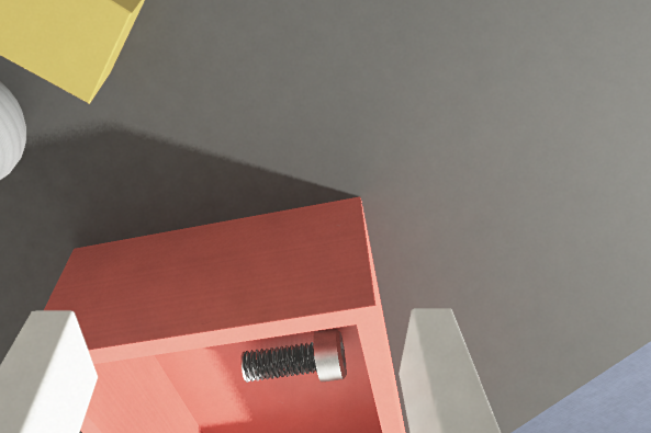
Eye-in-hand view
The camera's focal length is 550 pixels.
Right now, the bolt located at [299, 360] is 148 mm from the gripper tips.
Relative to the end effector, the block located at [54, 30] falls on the left.
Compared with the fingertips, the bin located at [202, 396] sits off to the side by 44 mm to the left.
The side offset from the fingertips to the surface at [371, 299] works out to 36 mm to the right.
